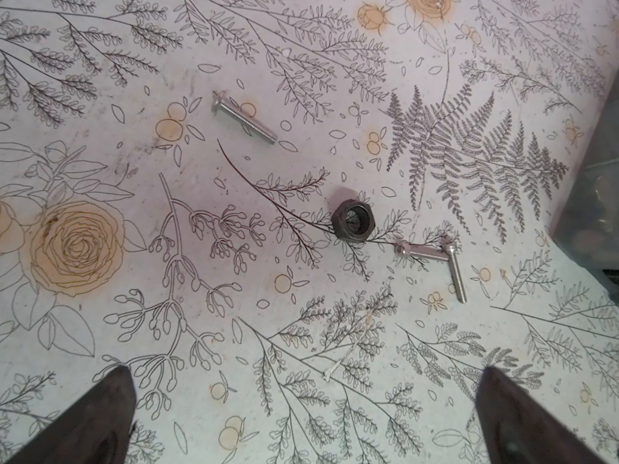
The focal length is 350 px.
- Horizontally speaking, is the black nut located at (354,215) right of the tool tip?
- Yes
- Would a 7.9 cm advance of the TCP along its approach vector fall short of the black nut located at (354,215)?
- Yes
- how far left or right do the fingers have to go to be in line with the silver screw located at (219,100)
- 4.9 cm left, approximately.
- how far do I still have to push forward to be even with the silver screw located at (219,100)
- Something like 12.3 cm.
